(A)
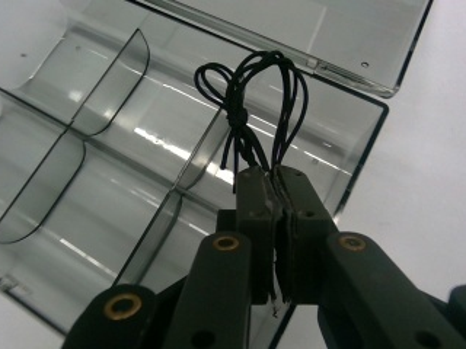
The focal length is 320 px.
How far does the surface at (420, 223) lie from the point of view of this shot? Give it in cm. 14 cm
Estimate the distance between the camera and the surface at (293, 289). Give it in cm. 8 cm
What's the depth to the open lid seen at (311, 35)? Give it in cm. 17 cm
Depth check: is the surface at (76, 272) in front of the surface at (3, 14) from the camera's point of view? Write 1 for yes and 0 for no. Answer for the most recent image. 1
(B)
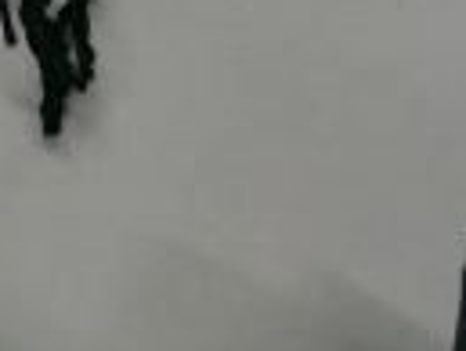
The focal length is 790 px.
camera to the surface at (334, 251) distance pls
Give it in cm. 13 cm
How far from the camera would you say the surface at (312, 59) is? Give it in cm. 14 cm
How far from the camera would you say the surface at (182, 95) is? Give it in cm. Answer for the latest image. 14 cm
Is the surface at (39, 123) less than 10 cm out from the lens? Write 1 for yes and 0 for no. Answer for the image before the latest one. 0
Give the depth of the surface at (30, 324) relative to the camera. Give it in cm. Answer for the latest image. 13 cm
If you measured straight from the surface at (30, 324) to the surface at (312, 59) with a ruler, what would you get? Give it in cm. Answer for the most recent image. 7 cm
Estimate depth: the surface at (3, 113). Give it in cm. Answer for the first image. 18 cm
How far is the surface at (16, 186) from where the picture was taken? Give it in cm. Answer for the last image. 13 cm
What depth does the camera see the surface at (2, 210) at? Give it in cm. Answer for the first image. 16 cm
